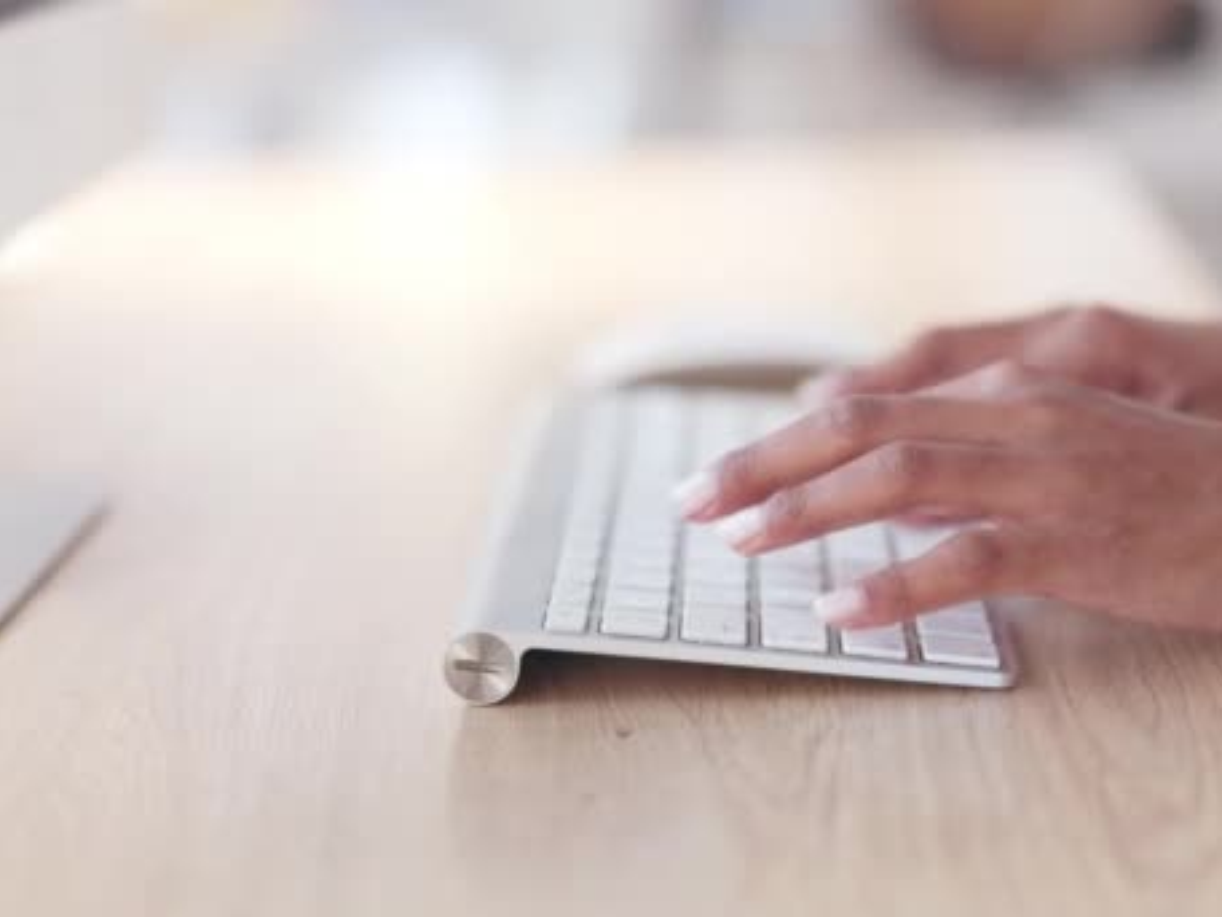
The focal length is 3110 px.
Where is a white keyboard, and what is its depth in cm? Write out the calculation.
Pixel: (682, 572)
Edge pixels: (499, 524), (998, 631)
Size in the image = sqrt((998 - 499)^2 + (631 - 524)^2) = 510 px
Real size: about 12.0 cm
Distance = focal length * real size / size in the image = 3110 * 12.0 / 510 = 73.2 cm
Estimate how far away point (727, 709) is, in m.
0.69
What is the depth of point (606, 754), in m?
0.66
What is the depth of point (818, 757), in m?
0.66
